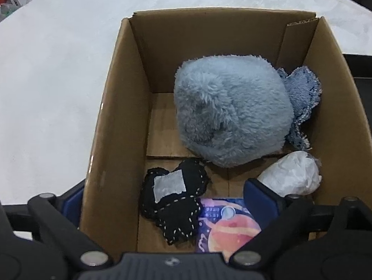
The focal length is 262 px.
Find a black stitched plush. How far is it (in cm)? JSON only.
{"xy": [174, 200], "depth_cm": 17.3}
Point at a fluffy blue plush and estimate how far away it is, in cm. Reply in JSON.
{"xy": [230, 113], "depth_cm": 15.6}
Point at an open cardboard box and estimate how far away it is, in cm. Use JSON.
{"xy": [118, 103], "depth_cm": 16.1}
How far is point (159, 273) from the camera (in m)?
0.054
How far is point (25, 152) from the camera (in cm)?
26.7
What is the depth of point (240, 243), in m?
0.153
